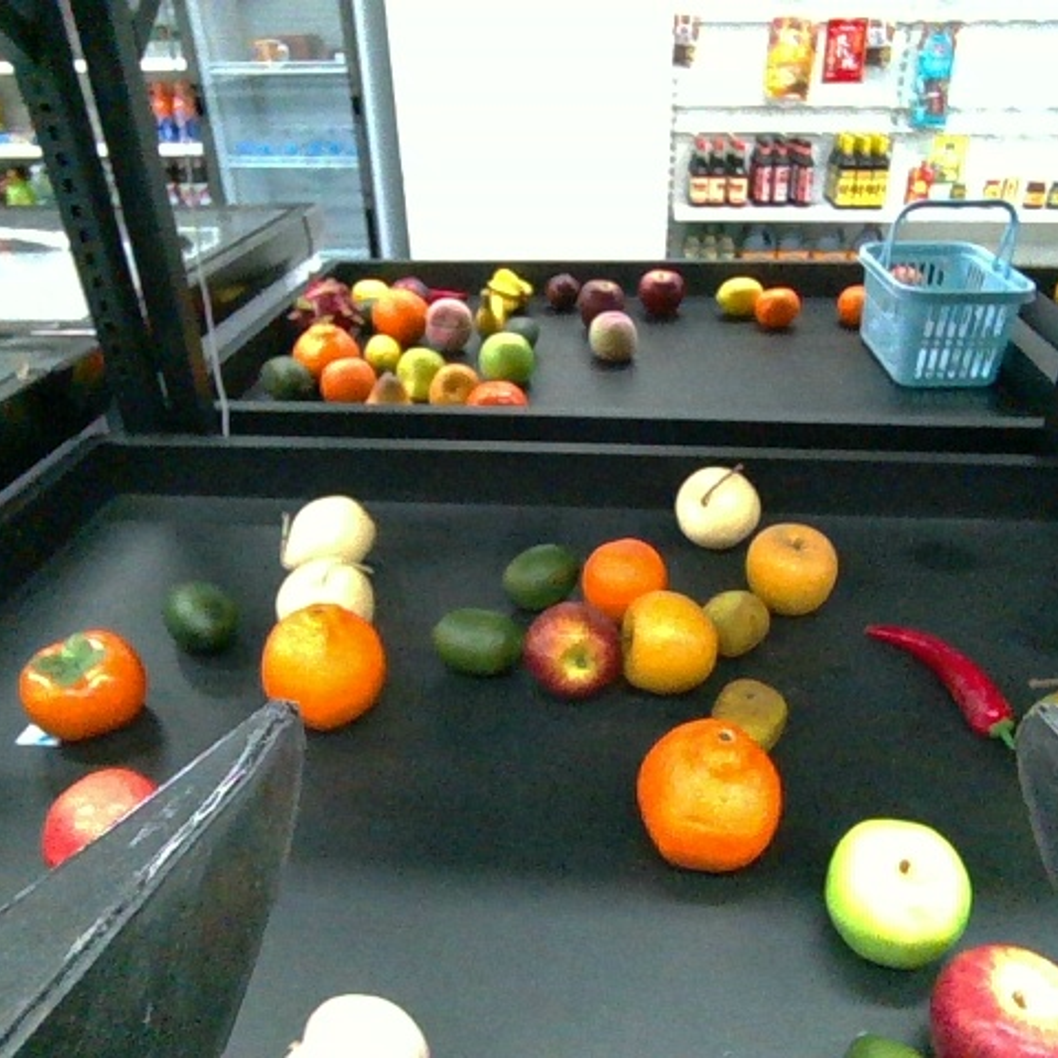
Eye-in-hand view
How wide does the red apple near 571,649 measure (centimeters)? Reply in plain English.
From the image, the width of the red apple near 571,649 is estimated at 8.0 cm.
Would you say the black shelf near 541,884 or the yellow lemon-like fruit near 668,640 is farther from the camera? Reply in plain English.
Comparing how far the black shelf near 541,884 and the yellow lemon-like fruit near 668,640 are from the camera, the farther is the yellow lemon-like fruit.
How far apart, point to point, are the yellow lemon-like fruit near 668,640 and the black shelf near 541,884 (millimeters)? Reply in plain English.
A string stretched from the yellow lemon-like fruit near 668,640 to the black shelf near 541,884 would measure 224 mm.
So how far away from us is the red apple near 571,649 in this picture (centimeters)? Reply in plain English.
Looking through the camera, the red apple near 571,649 is about 71.6 cm away.
